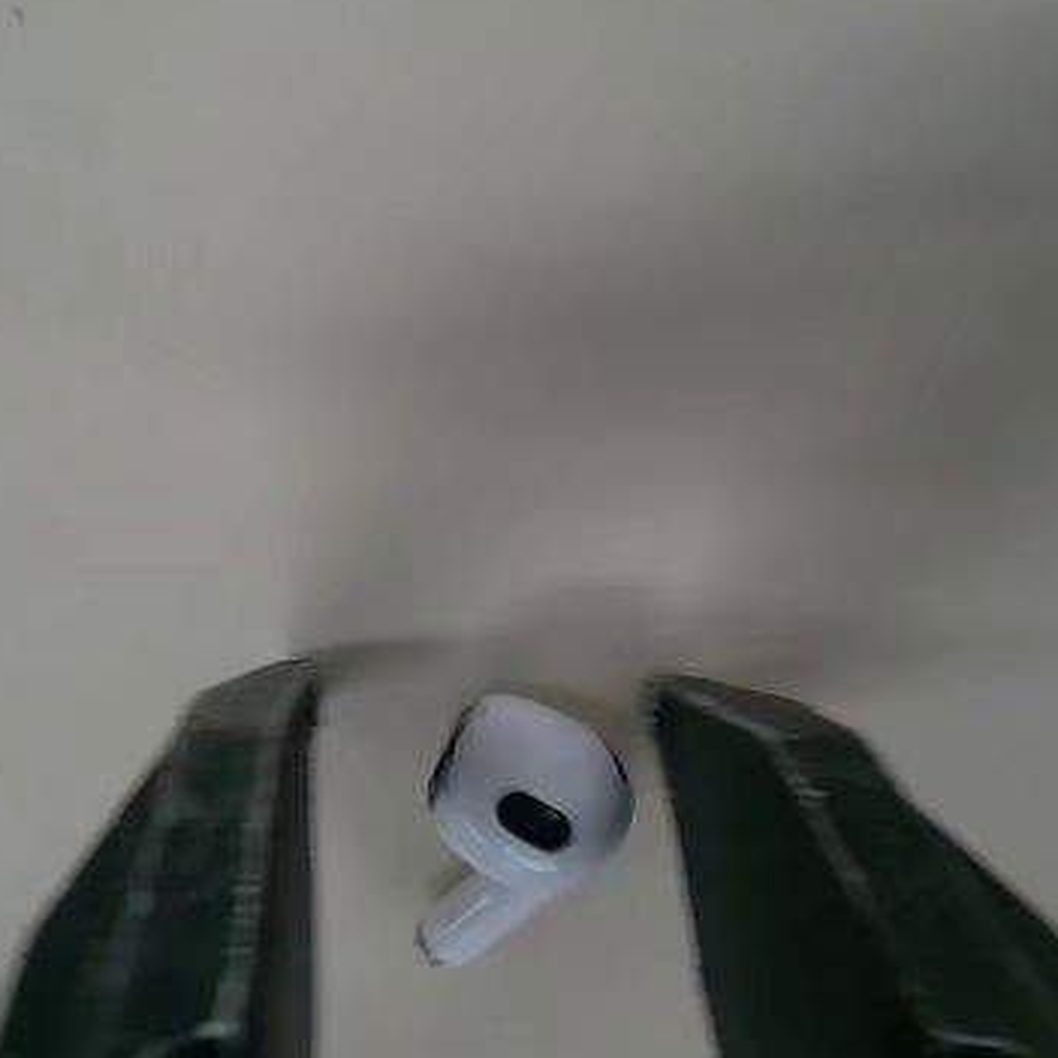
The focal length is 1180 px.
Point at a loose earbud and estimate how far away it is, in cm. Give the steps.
Pixel: (522, 818)
Edge pixels: (438, 828), (622, 839)
Size in the image = √((622 - 438)² + (839 - 828)²) = 184 px
Real size ≈ 1.6 cm
Distance from the camera = focal length · real size / size in the image = 1180 · 1.6 / 184 = 10.3 cm
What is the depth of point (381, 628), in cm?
10.8
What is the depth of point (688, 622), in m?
0.10
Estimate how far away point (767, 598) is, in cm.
10.1
